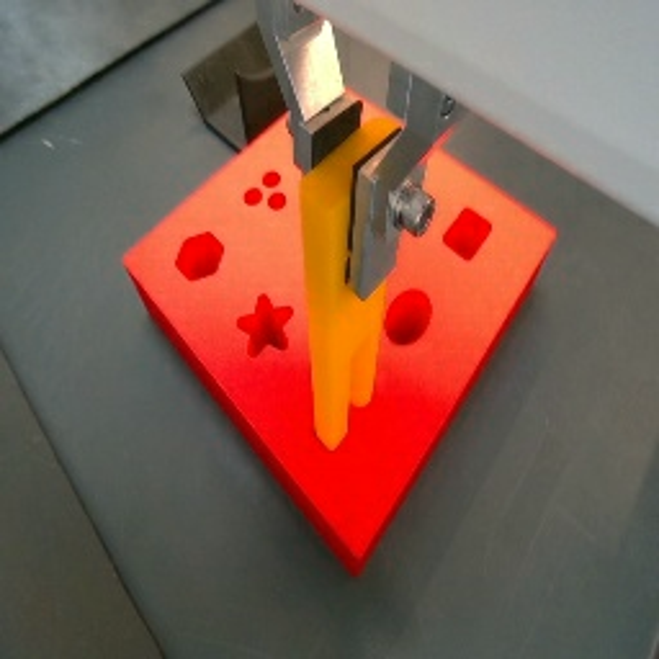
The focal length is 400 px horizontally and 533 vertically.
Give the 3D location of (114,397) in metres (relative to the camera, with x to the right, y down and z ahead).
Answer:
(-0.159, 0.038, 0.307)

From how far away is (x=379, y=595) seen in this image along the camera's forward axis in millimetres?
247

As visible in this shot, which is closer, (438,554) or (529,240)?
(438,554)

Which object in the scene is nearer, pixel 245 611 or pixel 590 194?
pixel 245 611

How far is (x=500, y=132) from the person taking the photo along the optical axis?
0.42 m

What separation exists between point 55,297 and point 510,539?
0.39 m

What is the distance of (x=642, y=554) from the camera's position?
9.93 inches

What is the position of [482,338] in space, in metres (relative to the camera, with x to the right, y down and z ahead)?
(0.105, 0.003, 0.262)

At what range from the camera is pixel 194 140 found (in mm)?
427

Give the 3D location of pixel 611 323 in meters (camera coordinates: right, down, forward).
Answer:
(0.233, -0.006, 0.321)

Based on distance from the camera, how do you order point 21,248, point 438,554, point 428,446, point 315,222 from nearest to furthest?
point 315,222, point 428,446, point 438,554, point 21,248

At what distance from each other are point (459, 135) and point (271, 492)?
32.9cm

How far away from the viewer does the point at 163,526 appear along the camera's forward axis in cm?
26.8

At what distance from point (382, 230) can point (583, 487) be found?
0.798ft

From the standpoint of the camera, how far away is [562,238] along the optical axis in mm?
359

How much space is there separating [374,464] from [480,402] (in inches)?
4.35

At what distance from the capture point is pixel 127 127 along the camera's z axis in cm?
44.0

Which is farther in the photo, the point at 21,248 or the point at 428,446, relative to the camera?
the point at 21,248

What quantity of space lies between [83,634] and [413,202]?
24.0cm

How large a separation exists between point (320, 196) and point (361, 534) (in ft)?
0.48

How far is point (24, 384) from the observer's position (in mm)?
315

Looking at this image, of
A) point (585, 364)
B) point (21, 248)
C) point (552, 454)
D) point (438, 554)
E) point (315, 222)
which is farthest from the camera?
point (21, 248)

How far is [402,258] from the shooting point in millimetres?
290
